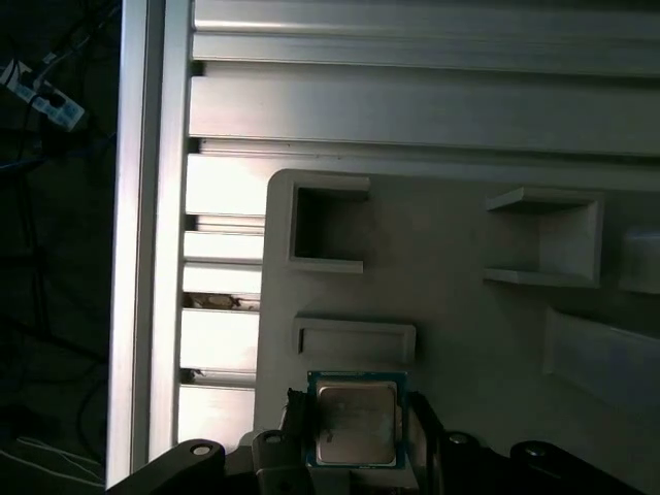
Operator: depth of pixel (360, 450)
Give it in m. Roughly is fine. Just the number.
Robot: 0.15
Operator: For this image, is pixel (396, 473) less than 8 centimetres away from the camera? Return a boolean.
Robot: False
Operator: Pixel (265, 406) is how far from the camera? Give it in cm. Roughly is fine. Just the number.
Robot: 20
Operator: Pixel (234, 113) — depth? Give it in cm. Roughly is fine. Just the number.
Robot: 21
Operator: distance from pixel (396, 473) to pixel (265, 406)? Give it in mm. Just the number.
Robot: 73
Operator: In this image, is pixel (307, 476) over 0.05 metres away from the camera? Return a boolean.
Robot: True
